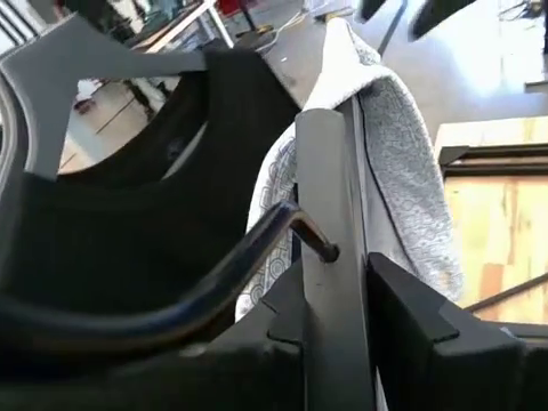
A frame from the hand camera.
1. I'm trying to figure out if the surface at (464, 98) or the surface at (144, 206) is closer to the camera. Which?
the surface at (144, 206)
2. What depth does the camera see the surface at (256, 137) at (millimetres)?
457 mm
3. Please verify whether the lens is less than 550 mm from the surface at (182, 271).
yes
